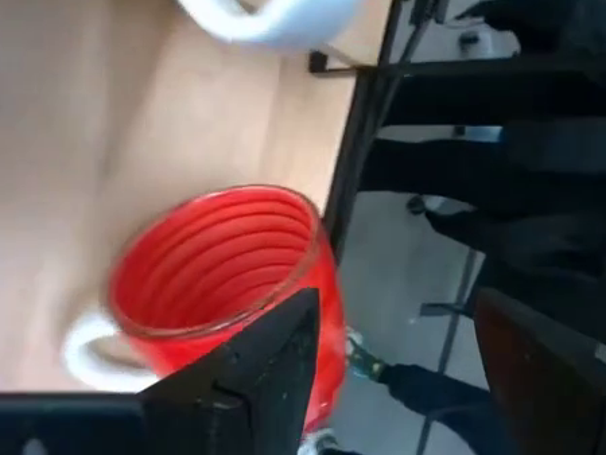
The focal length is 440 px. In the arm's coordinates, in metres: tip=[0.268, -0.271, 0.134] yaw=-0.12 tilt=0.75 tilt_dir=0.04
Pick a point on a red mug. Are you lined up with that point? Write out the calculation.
Red mug: at (221, 290)
Spot straight below the gripper: (201, 227)
Error right in the picture ≈ 0.003 m
Error up in the picture ≈ -0.029 m
Picture right, in the arm's axes = (cos(yaw), sin(yaw)) = (cos(-0.12), sin(-0.12)) = (0.993, -0.120)
Picture up, in the arm's axes = (-sin(yaw), cos(yaw)) = (0.120, 0.993)
Move = error right × picture right + error up × picture up = 0.003 × (0.993, -0.120) + (-0.029) × (0.120, 0.993) = (-0.001, -0.029) m
Target = tip + move = (0.268, -0.271) + (-0.001, -0.029) = (0.267, -0.300) m
Length of the move = √((-0.001)² + (-0.029)²) = 0.029 m
Lined up (within 0.02 m)? 0.029 ≥ 0.02, so no
